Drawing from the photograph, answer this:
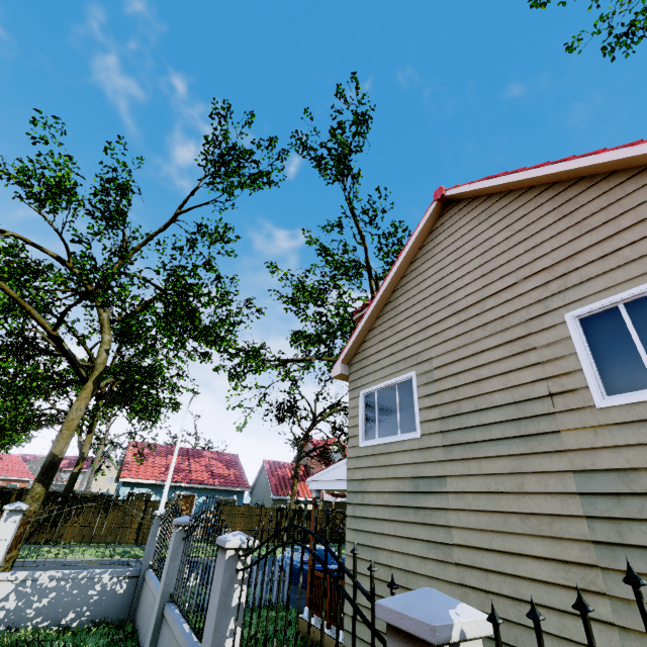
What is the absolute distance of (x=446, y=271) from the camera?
23.6ft

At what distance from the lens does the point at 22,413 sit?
20922 mm

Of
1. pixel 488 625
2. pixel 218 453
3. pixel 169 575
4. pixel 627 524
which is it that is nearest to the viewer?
pixel 488 625

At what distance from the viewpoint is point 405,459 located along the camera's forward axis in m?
6.57

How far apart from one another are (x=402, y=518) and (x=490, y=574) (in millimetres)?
1807

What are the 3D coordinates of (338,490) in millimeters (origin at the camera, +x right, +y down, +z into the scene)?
(410, 4683, 9055)

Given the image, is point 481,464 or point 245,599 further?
point 481,464

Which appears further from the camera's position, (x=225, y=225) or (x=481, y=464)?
(x=225, y=225)

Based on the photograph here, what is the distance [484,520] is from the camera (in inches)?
193

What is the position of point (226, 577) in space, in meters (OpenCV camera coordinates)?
(-1.17, 3.08, 3.92)

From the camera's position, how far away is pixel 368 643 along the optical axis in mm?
6020

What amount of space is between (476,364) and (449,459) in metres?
1.75

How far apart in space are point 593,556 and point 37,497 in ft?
44.9

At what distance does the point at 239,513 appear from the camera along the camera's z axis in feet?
80.6

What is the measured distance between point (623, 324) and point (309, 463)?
36.4 metres

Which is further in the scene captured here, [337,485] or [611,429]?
[337,485]

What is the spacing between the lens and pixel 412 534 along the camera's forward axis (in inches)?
232

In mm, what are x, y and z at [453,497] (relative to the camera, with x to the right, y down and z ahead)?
(2188, 2937, 5449)

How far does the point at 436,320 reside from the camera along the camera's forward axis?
6.99 m

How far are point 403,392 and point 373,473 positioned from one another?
193cm

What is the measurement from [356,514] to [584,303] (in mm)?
6103

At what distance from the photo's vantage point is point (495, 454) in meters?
5.05

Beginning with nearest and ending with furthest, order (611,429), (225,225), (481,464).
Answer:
(611,429) < (481,464) < (225,225)
